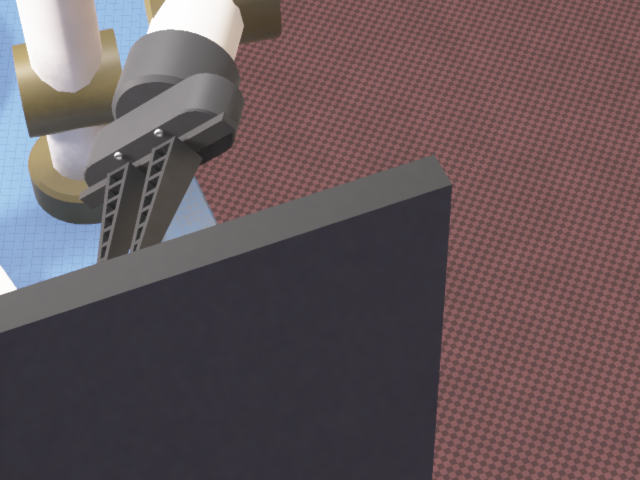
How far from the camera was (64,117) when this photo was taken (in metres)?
1.22

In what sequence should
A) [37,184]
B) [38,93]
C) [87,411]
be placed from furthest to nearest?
[37,184], [38,93], [87,411]

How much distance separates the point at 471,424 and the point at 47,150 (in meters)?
1.08

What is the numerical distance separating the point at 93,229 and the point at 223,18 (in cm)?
38.1

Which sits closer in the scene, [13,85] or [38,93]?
[38,93]

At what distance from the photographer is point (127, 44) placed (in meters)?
1.44

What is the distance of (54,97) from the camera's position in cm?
120.8

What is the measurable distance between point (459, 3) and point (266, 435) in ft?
6.62

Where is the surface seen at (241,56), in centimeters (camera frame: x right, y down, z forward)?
(-13.1, -30.6, 271.2)

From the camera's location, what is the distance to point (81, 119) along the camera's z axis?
122.6 centimetres

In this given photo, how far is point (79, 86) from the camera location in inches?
47.53

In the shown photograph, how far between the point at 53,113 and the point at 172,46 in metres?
0.31

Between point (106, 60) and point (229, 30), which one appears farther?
point (106, 60)

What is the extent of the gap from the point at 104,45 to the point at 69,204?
0.14 metres

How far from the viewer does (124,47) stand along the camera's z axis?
143.3 cm

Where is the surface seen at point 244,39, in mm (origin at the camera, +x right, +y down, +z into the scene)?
(-46, -123, 1002)

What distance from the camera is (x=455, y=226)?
2474mm

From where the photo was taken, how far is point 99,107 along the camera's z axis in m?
1.22

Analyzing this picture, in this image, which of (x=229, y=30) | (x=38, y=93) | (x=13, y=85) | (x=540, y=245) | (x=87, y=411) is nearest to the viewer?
(x=87, y=411)

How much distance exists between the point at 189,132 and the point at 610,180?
1713 millimetres

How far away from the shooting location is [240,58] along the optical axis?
8.889 ft

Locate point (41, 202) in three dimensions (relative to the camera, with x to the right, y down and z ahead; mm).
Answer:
(-223, -30, 1306)
